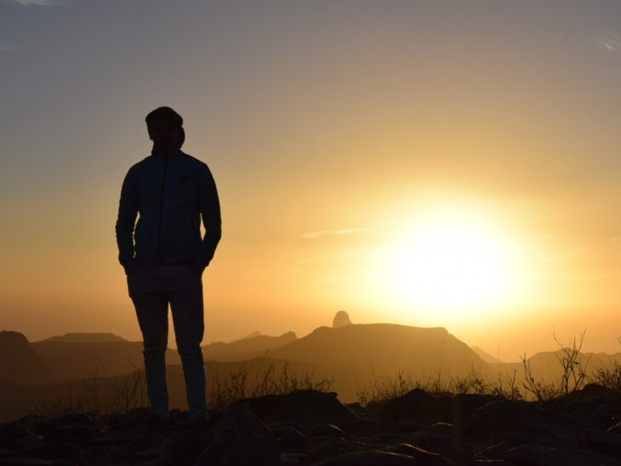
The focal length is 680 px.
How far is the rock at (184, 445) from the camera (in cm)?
369.3
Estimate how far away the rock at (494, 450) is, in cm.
383.0
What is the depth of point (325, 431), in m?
4.922
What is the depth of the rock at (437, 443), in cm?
356.6
